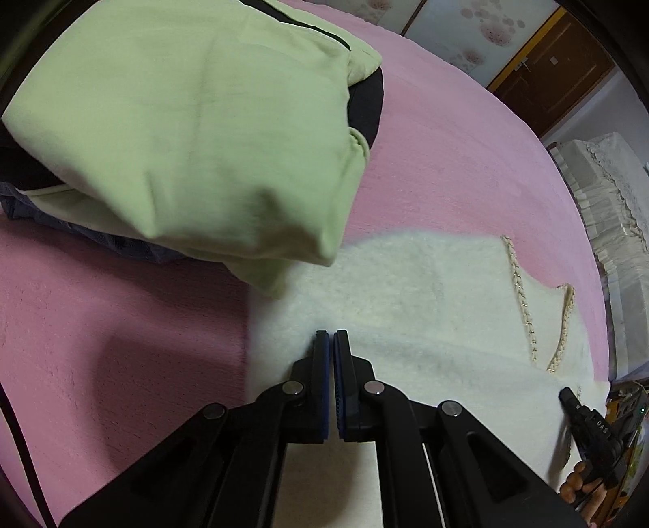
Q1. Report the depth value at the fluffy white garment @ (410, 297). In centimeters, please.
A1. about 14.7 centimeters

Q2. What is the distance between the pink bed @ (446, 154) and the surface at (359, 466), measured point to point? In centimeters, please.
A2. about 30.1 centimeters

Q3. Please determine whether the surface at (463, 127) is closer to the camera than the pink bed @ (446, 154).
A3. no

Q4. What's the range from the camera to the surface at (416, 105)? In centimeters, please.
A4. about 28.1 centimeters

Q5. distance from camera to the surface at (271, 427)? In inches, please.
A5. about 2.2 inches

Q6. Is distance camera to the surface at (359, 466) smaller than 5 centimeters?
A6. no

